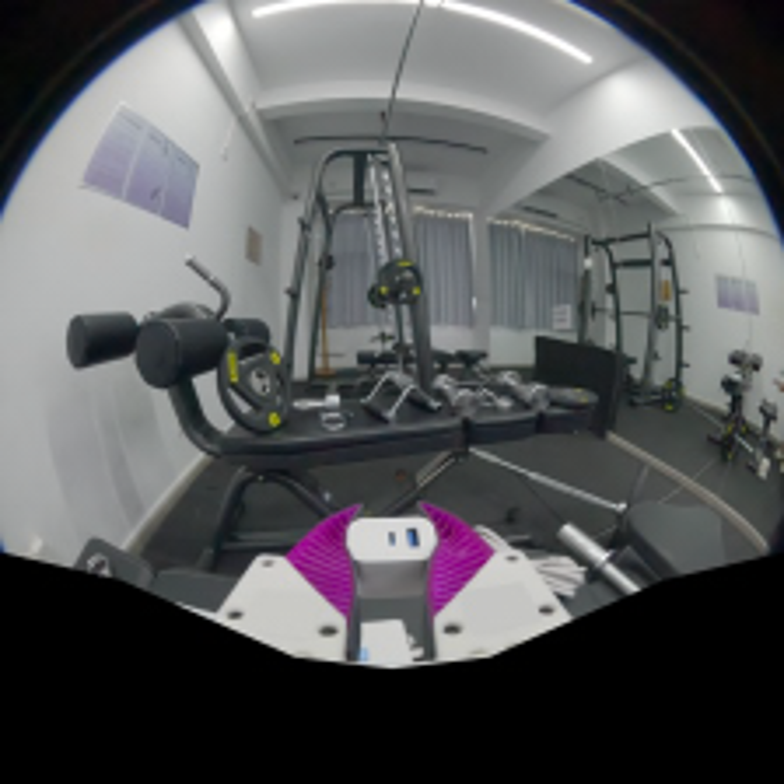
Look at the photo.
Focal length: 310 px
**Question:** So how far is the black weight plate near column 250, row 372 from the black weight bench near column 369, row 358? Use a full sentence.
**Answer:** The black weight plate near column 250, row 372 and the black weight bench near column 369, row 358 are 190.3 centimetres apart.

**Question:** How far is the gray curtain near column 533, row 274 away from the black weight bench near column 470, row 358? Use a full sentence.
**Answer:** The real-world distance between the gray curtain near column 533, row 274 and the black weight bench near column 470, row 358 is approximately 279.1 centimetres.

